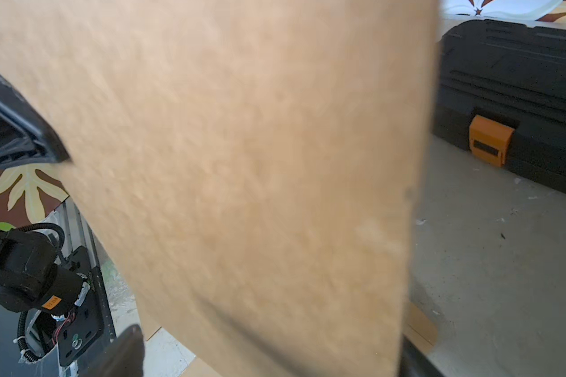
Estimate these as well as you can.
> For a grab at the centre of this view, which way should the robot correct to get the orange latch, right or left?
right
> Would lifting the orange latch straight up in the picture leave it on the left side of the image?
no
